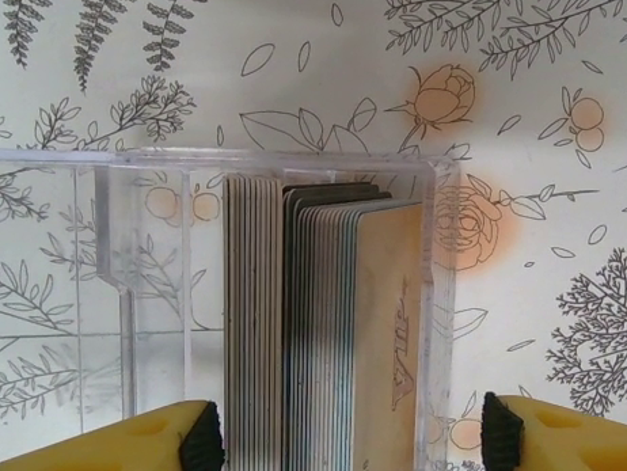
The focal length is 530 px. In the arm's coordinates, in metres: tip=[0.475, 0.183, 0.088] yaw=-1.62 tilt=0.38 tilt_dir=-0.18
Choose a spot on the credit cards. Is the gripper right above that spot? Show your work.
Credit cards: at (316, 345)
Spot straight below the gripper: (351, 416)
Gap right in the picture: about -0.006 m
Gap up in the picture: about 0.013 m
Picture right, in the arm's axes = (cos(yaw), sin(yaw)) = (cos(-1.62), sin(-1.62)) = (-0.049, -0.999)
Picture up, in the arm's axes = (-sin(yaw), cos(yaw)) = (0.999, -0.049)
Move = gap right * picture right + gap up * picture up = -0.006 * (-0.049, -0.999) + 0.013 * (0.999, -0.049) = (0.013, 0.005) m
Target = tip + move = (0.475, 0.183) + (0.013, 0.005) = (0.488, 0.188) m
Distance to move = sqrt(0.013^2 + 0.005^2) = 0.014 m
Lined up (within 0.02 m)? 0.014 < 0.02, so yes
